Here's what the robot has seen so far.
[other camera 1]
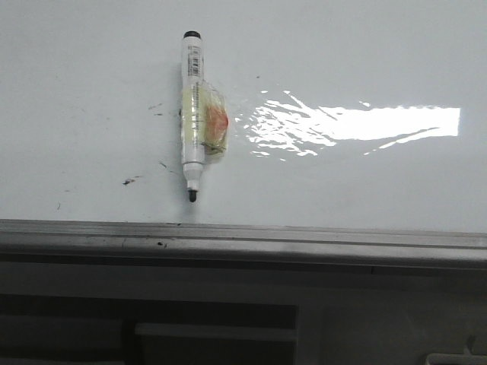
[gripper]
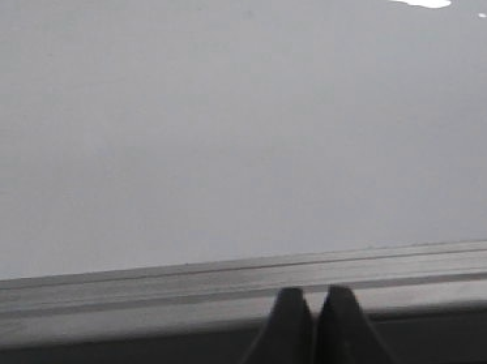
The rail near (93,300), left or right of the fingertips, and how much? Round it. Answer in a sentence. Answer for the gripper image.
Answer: For the fingers to line up with the rail near (93,300), the hand should shift 0.06 meters to the left.
